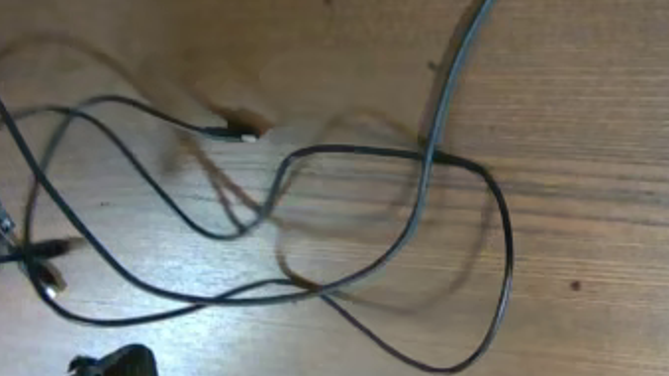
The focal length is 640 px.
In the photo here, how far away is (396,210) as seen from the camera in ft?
1.038

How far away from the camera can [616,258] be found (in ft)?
0.904

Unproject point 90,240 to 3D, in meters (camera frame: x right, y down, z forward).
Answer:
(-0.143, 0.030, 0.415)

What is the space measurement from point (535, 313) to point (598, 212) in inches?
2.46

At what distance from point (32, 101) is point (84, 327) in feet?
0.489

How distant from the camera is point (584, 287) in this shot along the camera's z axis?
0.288 metres

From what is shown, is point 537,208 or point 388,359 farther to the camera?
point 388,359

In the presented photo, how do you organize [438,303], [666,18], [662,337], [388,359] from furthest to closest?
[388,359] > [438,303] > [662,337] > [666,18]

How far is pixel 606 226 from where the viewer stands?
0.272m

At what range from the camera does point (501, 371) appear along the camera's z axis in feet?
1.064

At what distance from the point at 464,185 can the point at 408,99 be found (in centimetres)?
4.7

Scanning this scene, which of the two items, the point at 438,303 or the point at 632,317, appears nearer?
the point at 632,317

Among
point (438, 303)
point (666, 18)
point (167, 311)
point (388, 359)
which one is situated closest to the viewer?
point (666, 18)

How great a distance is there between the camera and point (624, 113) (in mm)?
251

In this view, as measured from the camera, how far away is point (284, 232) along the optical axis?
0.351 m

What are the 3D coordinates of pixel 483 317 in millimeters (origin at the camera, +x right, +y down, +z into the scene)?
(75, 65, 317)

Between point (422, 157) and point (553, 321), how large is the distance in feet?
0.334

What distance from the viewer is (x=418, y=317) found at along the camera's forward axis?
334 millimetres

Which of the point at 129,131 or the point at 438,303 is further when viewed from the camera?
the point at 129,131

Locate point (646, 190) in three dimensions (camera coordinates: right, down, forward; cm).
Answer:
(13.4, 0.2, 25.9)

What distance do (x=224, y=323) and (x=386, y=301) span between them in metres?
0.107

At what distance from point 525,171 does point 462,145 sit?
1.22 inches

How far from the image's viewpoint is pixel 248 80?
0.326 metres
